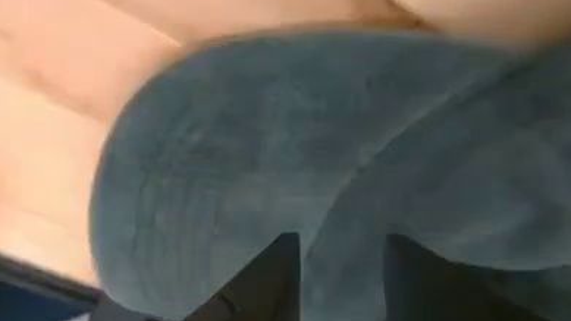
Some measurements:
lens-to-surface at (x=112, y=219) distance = 20cm
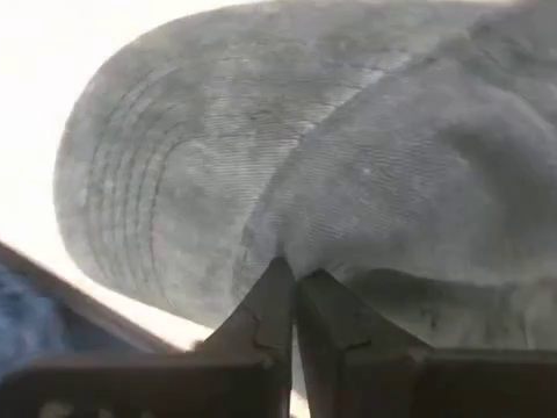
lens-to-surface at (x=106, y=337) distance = 24cm
